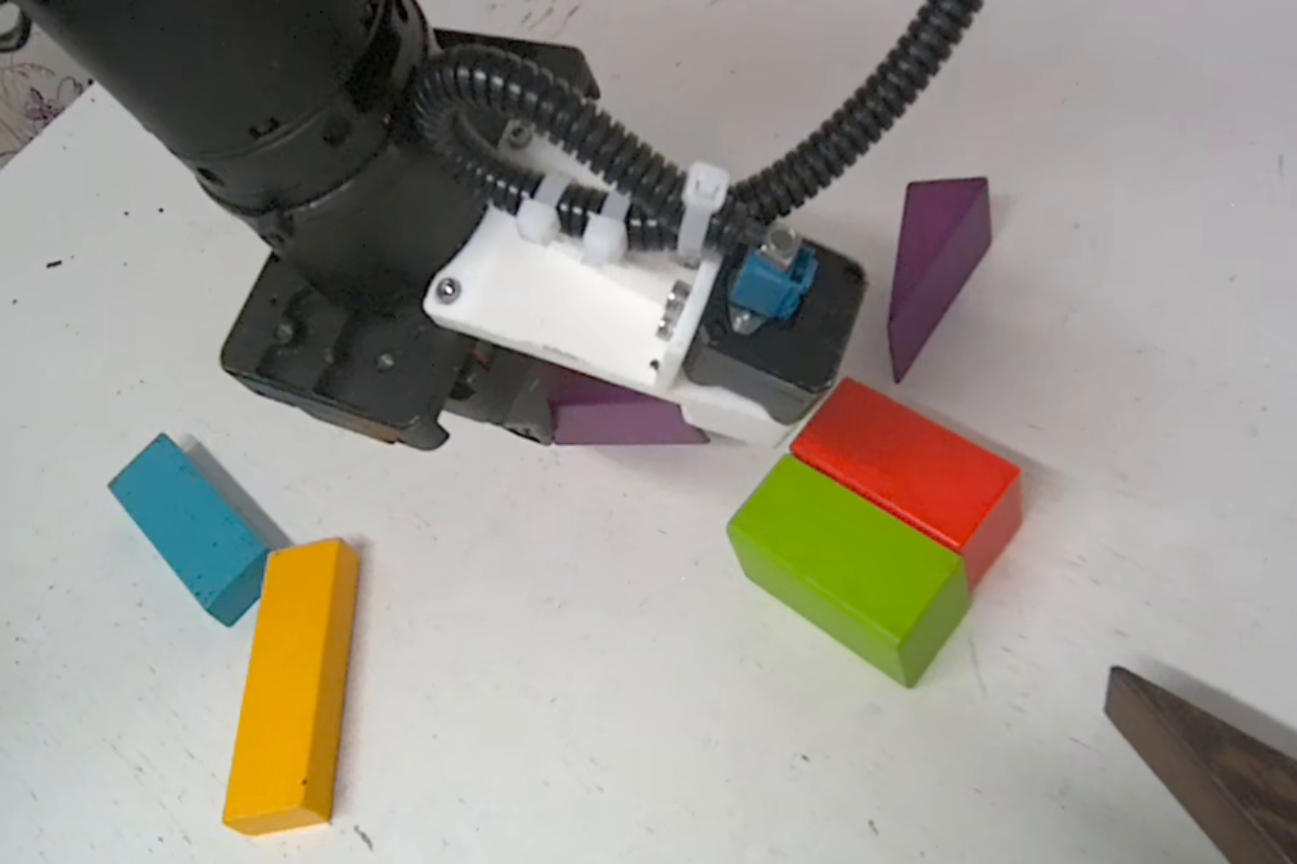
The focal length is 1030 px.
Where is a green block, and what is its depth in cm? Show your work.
Pixel: (862, 576)
Endpoints: (811, 621), (884, 513)
Apparent span = sqrt((884 - 811)^2 + (621 - 513)^2) = 130 px
Actual span: about 3.4 cm
Depth = focal length * actual span / apparent span = 1030 * 3.4 / 130 = 26.9 cm
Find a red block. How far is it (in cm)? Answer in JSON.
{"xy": [893, 455], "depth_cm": 29.5}
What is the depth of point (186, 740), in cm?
35.5
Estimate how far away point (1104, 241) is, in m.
0.347
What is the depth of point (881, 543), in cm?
28.3
